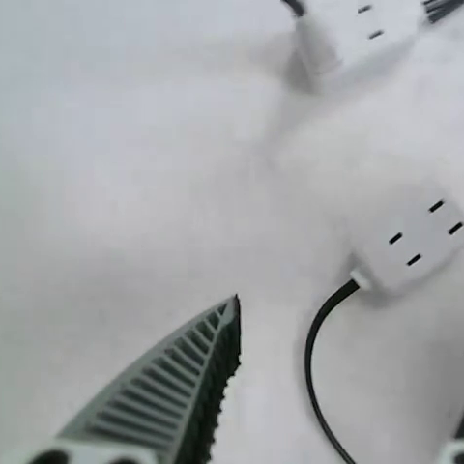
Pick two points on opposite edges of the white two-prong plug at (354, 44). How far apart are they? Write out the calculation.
True span: about 4.9 cm
Edge pixels: (298, 44), (403, 44)
Span in pixels = 403 - 298 = 105 px
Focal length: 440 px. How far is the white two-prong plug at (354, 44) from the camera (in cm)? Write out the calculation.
Depth = focal length * true span / span in pixels = 440 * 4.9 / 105 = 20.5 cm
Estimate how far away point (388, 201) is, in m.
0.207
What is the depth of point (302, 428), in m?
0.214
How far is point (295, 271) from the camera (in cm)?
21.3
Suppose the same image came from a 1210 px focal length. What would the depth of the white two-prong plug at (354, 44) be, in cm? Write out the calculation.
Depth = focal length * true span / span in pixels = 1210 * 4.9 / 105 = 56.5 cm
